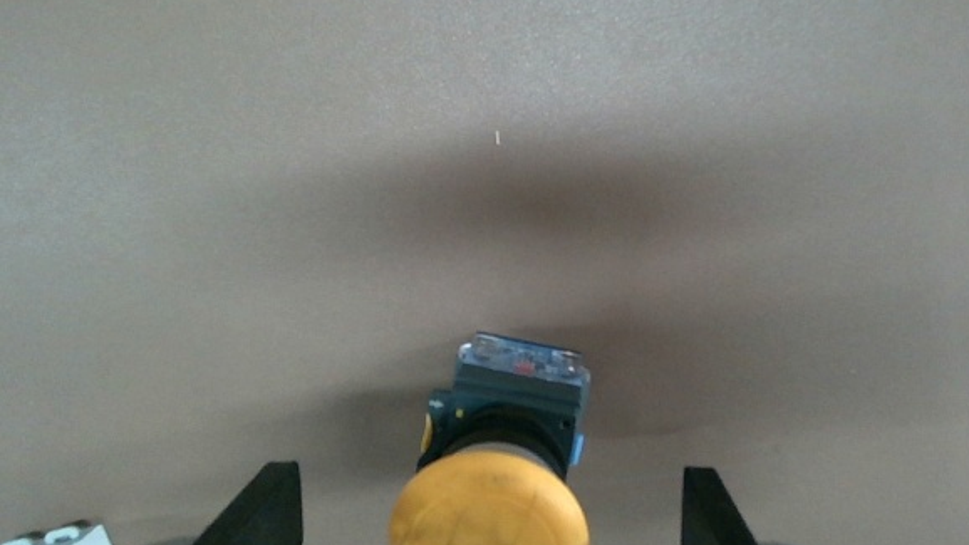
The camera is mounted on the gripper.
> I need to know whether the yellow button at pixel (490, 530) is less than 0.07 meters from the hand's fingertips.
Yes
